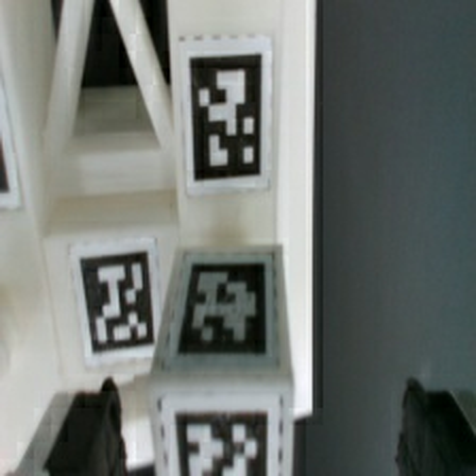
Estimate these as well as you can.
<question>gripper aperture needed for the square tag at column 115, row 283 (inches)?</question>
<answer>Just about 1 in.</answer>
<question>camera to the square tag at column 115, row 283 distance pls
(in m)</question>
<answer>0.11 m, roughly.</answer>
